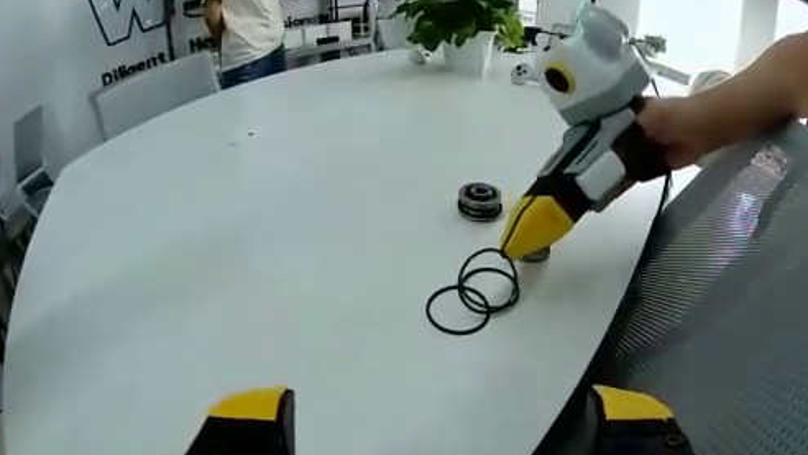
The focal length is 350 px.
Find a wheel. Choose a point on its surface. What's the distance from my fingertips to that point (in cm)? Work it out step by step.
Where the fingertips would meet: at (461, 398), depth ≈ 11.6 cm
Wheel: at (478, 202), depth ≈ 31.4 cm
Forward = object depth − fingertip depth = 31.4 − 11.6 = 19.8 cm
Right of the fingertips ≈ 2.1 cm
Down from the fingertips ≈ -8.9 cm
Total distance = √(forward² + right² + down²) = √(19.8² + 2.1² + (-8.9)²) = 21.8 cm
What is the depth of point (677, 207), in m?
0.339
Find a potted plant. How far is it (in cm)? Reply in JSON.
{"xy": [455, 9], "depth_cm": 77.2}
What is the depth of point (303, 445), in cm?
15.0
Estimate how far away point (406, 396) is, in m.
0.182
